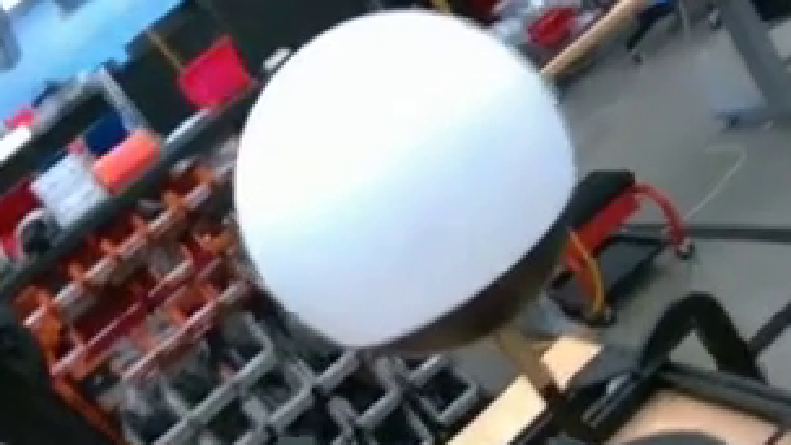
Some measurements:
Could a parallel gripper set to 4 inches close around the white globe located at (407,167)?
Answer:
No.
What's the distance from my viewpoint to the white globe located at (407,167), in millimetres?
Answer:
Approximately 426 millimetres.
